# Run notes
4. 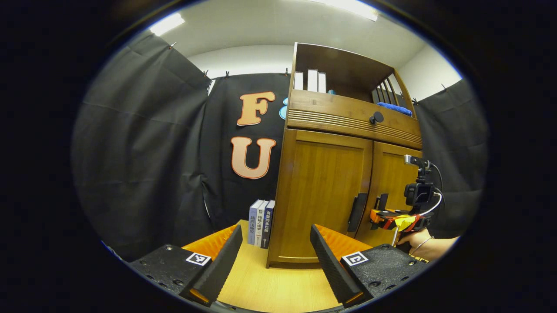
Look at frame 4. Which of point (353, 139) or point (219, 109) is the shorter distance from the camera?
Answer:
That's point (353, 139).
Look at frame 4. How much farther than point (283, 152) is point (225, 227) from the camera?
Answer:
Roughly 58.8 centimetres.
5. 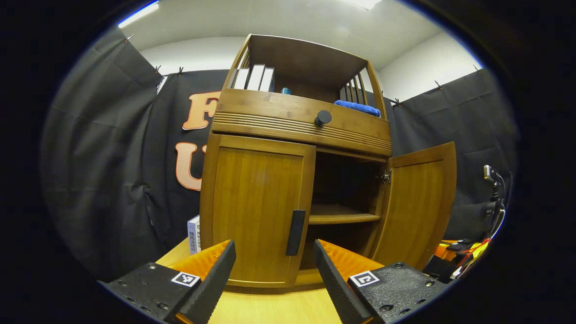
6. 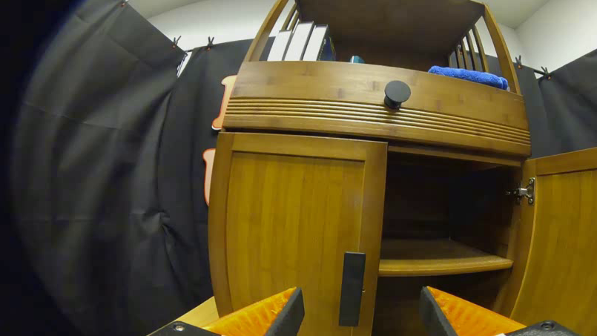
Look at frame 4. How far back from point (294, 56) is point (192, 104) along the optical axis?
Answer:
Something like 37.8 centimetres.
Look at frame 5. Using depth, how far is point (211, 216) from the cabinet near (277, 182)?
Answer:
It's about 18.4 centimetres.
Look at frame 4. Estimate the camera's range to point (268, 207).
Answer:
The depth is 55.3 centimetres.
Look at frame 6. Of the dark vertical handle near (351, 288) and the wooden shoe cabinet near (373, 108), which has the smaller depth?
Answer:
The dark vertical handle is nearer the lens.
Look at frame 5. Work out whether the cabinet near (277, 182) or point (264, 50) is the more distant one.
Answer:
I'd go with point (264, 50).
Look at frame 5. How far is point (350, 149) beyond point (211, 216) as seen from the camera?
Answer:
It's 9.1 centimetres farther away.
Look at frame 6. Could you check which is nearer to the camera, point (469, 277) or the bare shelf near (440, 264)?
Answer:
Going with the bare shelf near (440, 264).
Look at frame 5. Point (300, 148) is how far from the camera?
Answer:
38.3 centimetres or so.
